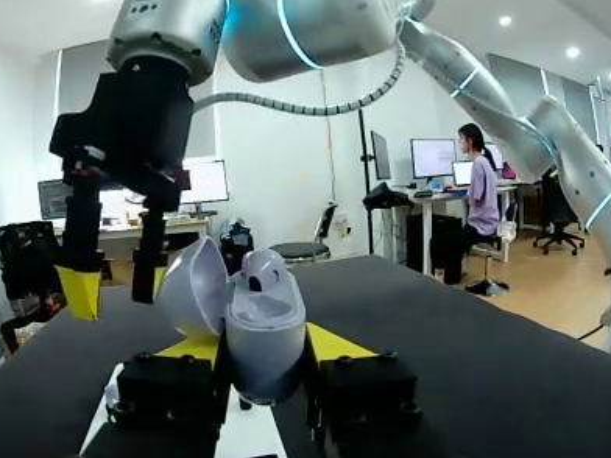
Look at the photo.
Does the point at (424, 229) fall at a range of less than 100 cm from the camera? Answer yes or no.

no

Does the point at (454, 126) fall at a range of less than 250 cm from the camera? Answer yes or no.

no

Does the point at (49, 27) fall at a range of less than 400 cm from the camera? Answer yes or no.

yes

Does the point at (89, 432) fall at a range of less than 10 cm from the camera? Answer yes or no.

no

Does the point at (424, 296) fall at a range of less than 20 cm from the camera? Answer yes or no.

no

